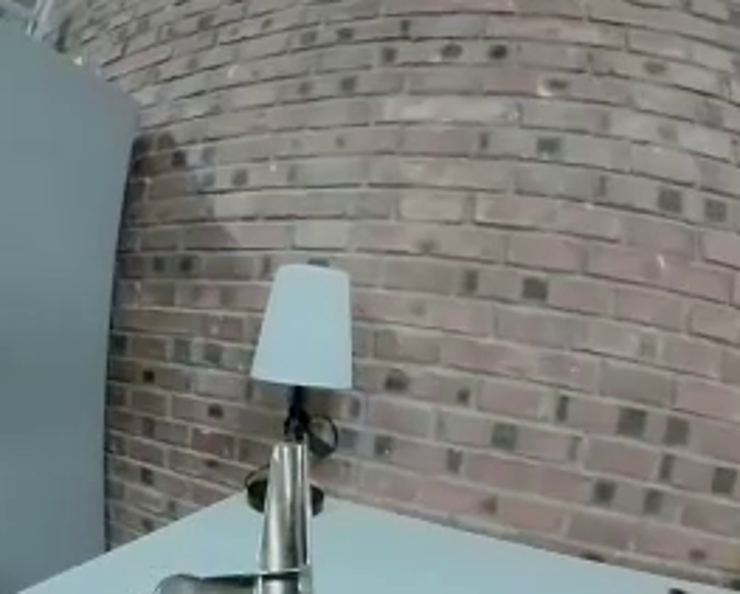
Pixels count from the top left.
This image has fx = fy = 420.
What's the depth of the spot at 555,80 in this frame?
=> 0.719 m
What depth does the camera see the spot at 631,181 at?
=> 0.665 m
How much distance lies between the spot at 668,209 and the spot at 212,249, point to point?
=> 0.804 m
